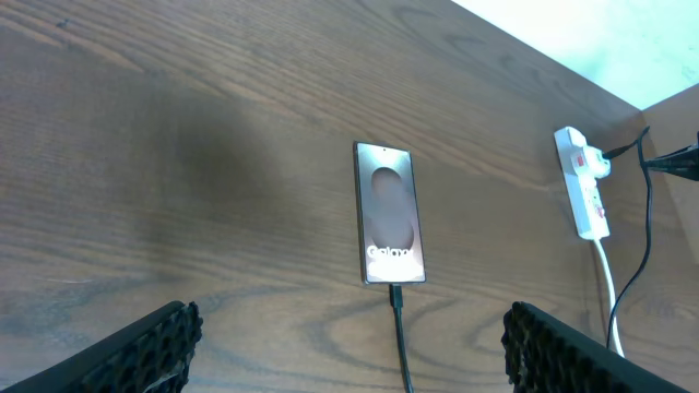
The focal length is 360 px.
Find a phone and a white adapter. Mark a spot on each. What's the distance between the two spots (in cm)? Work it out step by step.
Phone: at (384, 181), depth ≈ 41.2 cm
White adapter: at (585, 167), depth ≈ 58.7 cm
Offset in the image plane ≈ 35.3 cm
Depth offset = 58.7 - 41.2 = 17.5 cm
Straight-line distance = √(offset in the image plane² + depth offset²) = √(35.3² + 17.5²) = 39.4 cm
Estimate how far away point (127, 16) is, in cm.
33.0
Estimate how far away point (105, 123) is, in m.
0.292
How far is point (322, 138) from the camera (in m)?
0.395
